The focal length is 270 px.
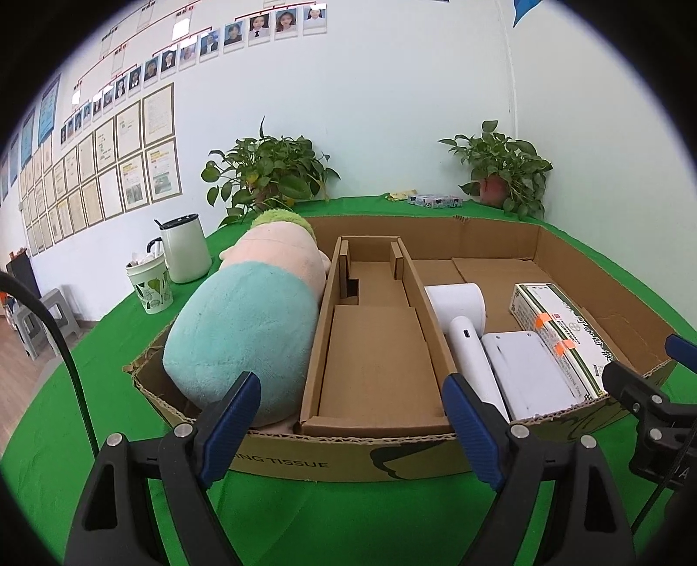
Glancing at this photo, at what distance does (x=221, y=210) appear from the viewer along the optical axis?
1.14 m

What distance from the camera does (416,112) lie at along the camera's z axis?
2.951ft

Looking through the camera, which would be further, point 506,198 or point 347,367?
point 506,198

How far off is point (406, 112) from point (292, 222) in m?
1.03

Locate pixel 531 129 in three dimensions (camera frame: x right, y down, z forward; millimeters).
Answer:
(754, -721, 751)

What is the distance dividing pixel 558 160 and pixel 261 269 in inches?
42.09

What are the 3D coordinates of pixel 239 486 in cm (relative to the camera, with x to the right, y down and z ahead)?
(-7.0, 11.8, 12.9)

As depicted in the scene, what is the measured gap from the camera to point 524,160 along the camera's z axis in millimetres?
751

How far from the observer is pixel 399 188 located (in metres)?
1.08

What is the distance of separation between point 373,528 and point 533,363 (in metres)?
0.17

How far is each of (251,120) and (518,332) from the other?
4.093ft

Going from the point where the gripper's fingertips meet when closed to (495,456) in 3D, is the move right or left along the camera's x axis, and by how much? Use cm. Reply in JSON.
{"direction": "right", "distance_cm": 4.2}

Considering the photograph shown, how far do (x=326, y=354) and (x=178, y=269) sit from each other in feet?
1.20

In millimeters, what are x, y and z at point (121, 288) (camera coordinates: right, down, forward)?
(-1623, -91, 1371)

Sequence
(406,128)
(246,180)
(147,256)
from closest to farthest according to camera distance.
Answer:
(147,256) < (246,180) < (406,128)

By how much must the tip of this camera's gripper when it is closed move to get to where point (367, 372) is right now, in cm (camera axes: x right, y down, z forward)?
(1.0, 0.8, 2.8)

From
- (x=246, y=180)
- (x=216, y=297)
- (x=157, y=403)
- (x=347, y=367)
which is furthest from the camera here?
(x=246, y=180)

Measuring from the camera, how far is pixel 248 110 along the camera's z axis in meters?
0.90

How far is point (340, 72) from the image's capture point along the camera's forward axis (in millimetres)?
818

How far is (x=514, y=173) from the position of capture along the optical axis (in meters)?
0.77

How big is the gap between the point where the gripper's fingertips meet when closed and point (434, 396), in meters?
0.05

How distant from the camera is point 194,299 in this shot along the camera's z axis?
14.2 cm

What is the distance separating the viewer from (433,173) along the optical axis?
3.414 ft

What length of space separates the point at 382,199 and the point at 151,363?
101.3 cm

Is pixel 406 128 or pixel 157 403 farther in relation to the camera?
pixel 406 128

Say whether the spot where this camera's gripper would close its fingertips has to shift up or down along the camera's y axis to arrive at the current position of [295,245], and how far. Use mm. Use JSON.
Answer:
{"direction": "up", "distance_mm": 76}
